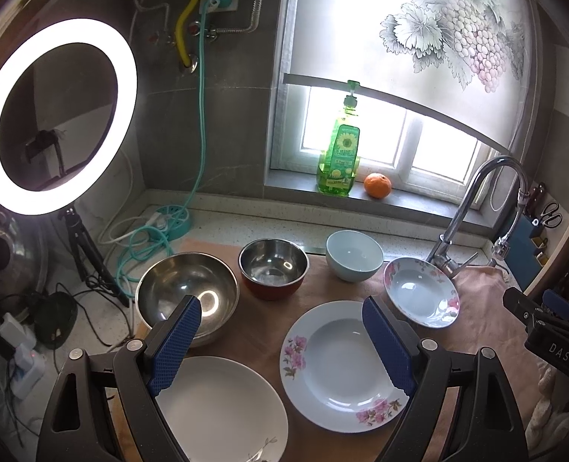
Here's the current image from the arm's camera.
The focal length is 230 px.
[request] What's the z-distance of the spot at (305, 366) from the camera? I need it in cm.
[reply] 26.5
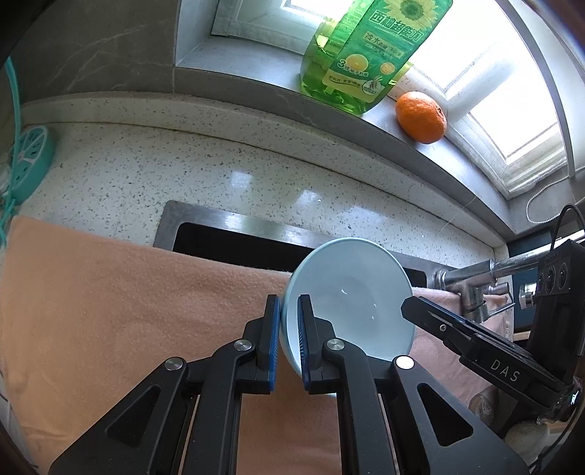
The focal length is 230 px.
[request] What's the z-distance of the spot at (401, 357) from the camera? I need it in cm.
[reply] 6.6
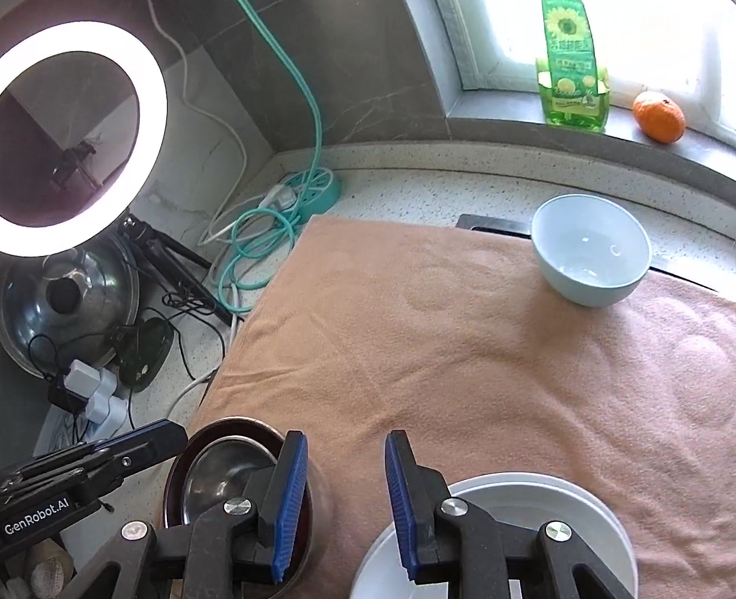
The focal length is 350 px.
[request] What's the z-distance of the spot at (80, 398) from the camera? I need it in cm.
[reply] 38.5
